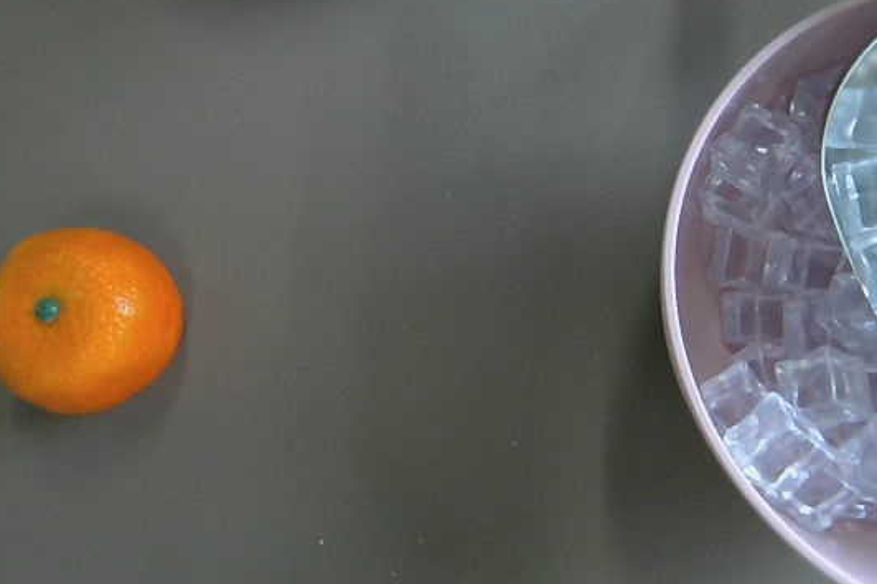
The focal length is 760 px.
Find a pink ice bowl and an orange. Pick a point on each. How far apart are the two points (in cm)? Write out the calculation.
Pink ice bowl: pixel (785, 339), depth ~ 28.3 cm
Orange: pixel (81, 322), depth ~ 28.1 cm
Gap in the image plane ~ 26.1 cm
Depth gap = 28.3 - 28.1 = 0.2 cm
Straight-line distance = sqrt(gap in the image plane**2 + depth gap**2) = sqrt(26.1**2 + 0.2**2) = 26.1 cm
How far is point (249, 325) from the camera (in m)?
0.33
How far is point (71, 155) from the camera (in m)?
0.35
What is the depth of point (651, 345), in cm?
32.2
